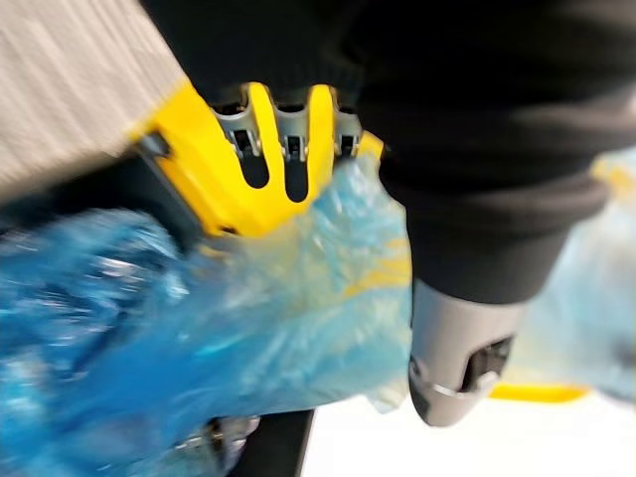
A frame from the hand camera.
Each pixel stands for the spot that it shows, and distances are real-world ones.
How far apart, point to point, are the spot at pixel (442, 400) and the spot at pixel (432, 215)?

around 3.1in

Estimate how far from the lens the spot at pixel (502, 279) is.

around 2.7in

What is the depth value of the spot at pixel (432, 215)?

around 2.5in

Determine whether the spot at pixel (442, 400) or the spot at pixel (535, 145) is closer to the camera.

the spot at pixel (535, 145)

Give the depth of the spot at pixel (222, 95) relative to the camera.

around 3.1in

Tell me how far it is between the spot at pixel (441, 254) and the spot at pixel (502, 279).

around 0.6in

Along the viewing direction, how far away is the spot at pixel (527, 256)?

around 2.5in

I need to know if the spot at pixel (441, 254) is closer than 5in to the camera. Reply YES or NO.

YES

